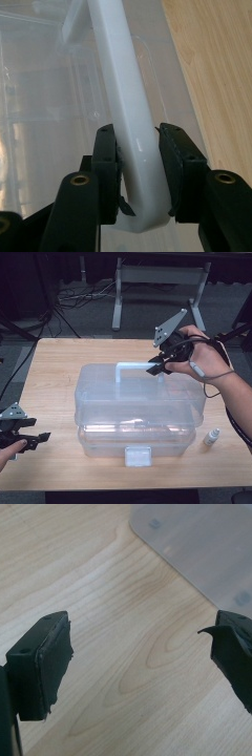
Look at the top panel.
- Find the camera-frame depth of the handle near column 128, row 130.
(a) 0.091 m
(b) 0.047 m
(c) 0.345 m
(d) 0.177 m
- (a) 0.091 m
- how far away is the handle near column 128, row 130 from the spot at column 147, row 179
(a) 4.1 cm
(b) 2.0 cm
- (b) 2.0 cm
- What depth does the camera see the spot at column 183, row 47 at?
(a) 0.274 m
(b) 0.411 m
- (b) 0.411 m
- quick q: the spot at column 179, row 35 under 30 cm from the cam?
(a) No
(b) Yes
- (a) No
